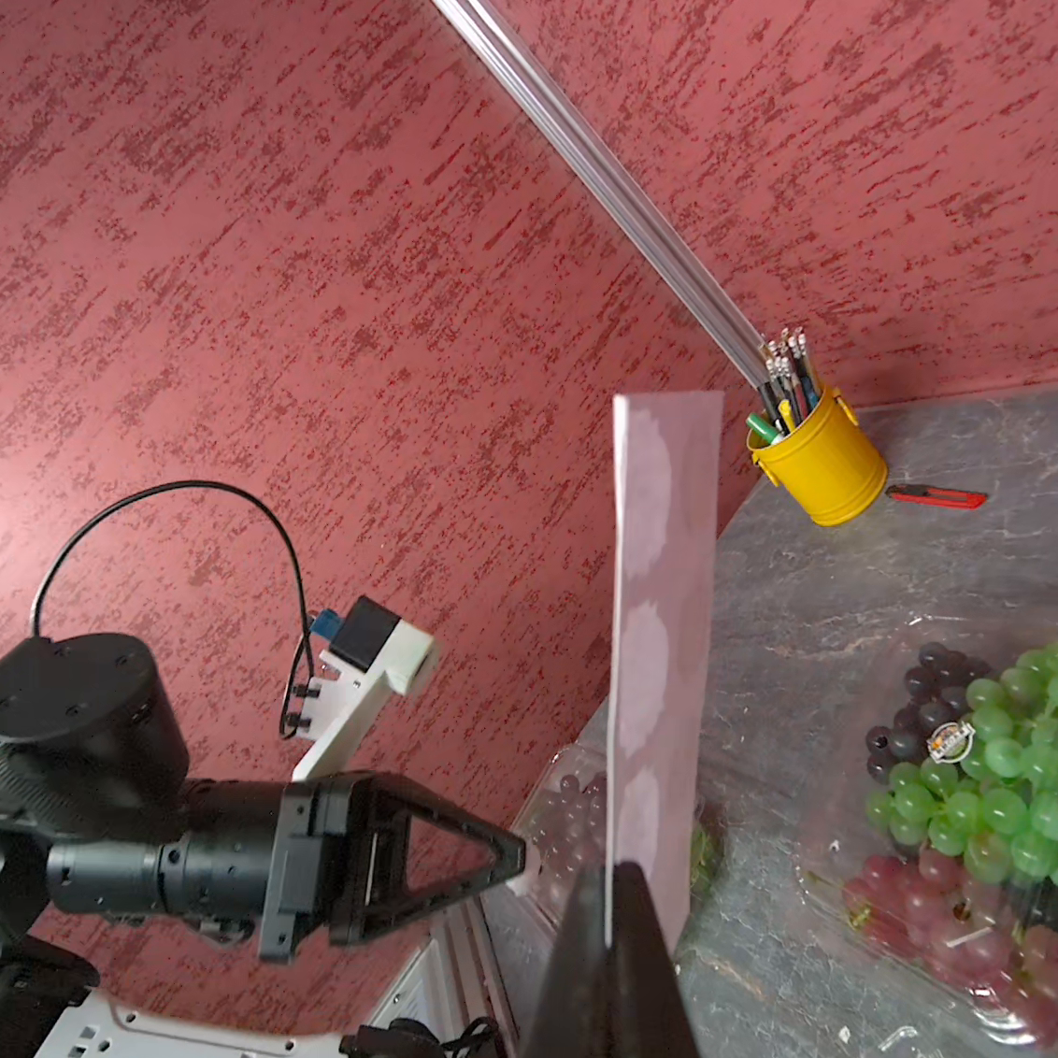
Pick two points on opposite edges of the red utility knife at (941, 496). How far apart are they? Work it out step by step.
Physical size ≈ 9.4 cm
Edges: (886, 489), (984, 502)
Size in the image = √((984 − 886)² + (502 − 489)²) = 99 px
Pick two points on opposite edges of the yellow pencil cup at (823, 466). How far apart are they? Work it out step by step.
Physical size ≈ 11.1 cm
Edges: (798, 428), (855, 516)
Size in the image = √((855 − 798)² + (516 − 428)²) = 105 px
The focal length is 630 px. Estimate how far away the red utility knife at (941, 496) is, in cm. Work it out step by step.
Distance from the camera = focal length × physical size ÷ size in the image = 630 × 9.4 ÷ 99 = 59.8 cm
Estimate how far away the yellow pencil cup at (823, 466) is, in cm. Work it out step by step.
Distance from the camera = focal length × physical size ÷ size in the image = 630 × 11.1 ÷ 105 = 66.6 cm
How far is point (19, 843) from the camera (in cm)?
27.1
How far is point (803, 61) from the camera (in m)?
0.501
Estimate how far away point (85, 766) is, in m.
0.244
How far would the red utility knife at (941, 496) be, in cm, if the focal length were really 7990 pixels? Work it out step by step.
Distance from the camera = focal length × physical size ÷ size in the image = 7990 × 9.4 ÷ 99 = 758.6 cm
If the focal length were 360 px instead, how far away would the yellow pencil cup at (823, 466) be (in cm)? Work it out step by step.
Distance from the camera = focal length × physical size ÷ size in the image = 360 × 11.1 ÷ 105 = 38.1 cm
